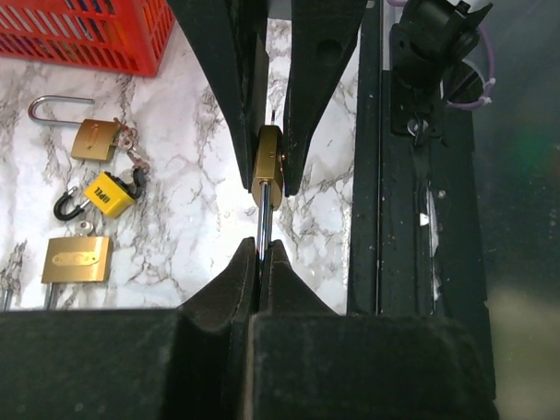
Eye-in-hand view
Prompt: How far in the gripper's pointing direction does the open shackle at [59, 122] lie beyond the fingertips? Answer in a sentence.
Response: The remaining forward travel before the fingers are even with the open shackle at [59, 122] is 0.298 metres.

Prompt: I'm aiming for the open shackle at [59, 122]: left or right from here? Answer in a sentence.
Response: To center on the open shackle at [59, 122], the arm must translate left.

